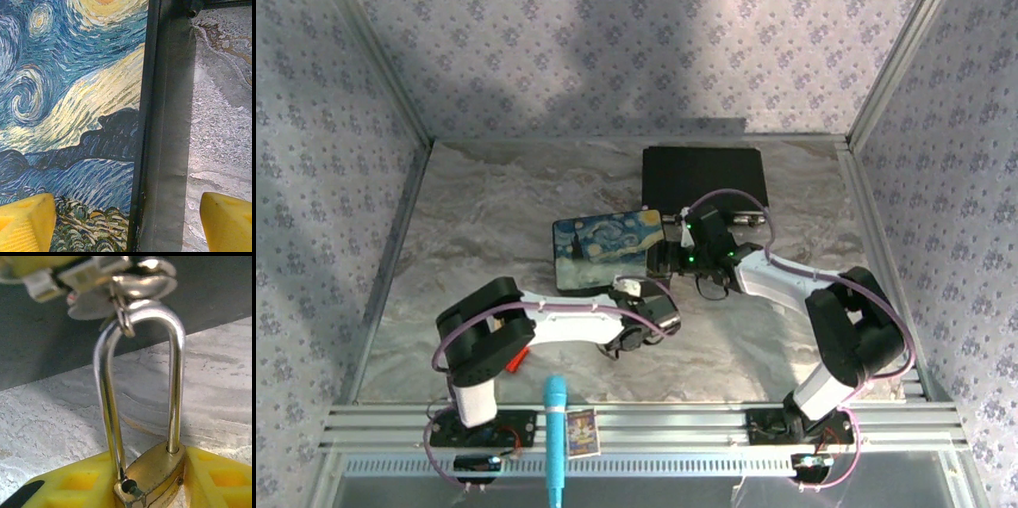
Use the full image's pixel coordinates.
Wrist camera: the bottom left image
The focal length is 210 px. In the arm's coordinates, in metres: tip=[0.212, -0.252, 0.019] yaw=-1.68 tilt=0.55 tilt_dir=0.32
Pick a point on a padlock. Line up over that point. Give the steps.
Padlock: at (150, 479)
Where the gripper would land: (153, 459)
Gap right in the image ≈ 0.005 m
Gap up in the image ≈ 0.000 m
Image right, in the arm's axes = (cos(yaw), sin(yaw)) = (cos(-1.68), sin(-1.68)) = (-0.109, -0.994)
Image up, in the arm's axes = (-sin(yaw), cos(yaw)) = (0.994, -0.109)
Move = gap right × image right + gap up × image up = 0.005 × (-0.109, -0.994) + 0.000 × (0.994, -0.109) = (-0.001, -0.005) m
Goal = tip + move = (0.212, -0.252) + (-0.001, -0.005) = (0.211, -0.257) m
Length of the move = √((-0.001)² + (-0.005)²) = 0.005 m
Lined up before moving (within 0.02 m)? 0.005 < 0.02, so yes
